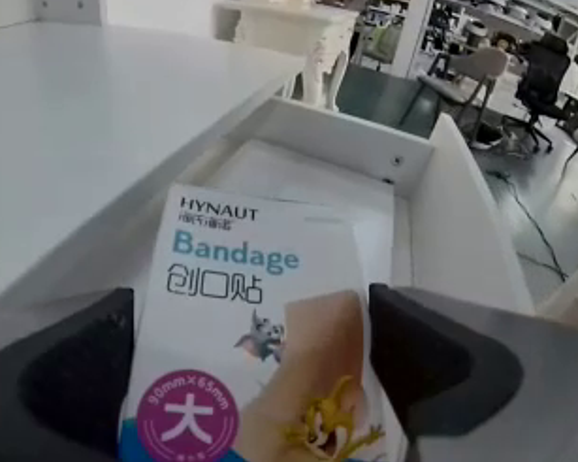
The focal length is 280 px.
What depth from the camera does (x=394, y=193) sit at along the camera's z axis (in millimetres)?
356

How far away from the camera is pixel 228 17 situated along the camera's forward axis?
996mm

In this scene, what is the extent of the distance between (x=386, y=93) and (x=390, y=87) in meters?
0.29

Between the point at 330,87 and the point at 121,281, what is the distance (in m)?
1.87

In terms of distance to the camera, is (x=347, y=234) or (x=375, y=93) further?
(x=375, y=93)

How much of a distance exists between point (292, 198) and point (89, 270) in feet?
0.67

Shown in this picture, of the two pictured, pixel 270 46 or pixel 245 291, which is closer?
pixel 245 291

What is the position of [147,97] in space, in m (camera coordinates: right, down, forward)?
(-0.096, -0.088, 0.163)

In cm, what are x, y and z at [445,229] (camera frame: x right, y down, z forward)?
(13.4, 0.3, 23.8)

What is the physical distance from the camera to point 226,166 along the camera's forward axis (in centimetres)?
32.2

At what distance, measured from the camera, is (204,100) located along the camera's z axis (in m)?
0.17

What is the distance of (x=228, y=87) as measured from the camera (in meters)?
0.20

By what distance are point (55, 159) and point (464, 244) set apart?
25.9 cm

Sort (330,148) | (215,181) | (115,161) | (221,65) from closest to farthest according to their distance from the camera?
(115,161) < (221,65) < (215,181) < (330,148)

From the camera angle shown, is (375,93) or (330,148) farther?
(375,93)

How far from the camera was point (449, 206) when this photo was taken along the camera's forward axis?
242 millimetres

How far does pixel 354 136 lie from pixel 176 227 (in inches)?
10.93

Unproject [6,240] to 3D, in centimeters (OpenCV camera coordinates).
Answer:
(-9.7, 1.0, 7.3)

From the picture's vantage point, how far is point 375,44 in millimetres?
3781

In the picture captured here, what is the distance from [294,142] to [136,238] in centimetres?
22.3

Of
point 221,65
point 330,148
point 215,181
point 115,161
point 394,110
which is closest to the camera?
point 115,161

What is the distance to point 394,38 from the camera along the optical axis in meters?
3.61

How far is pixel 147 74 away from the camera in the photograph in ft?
0.63
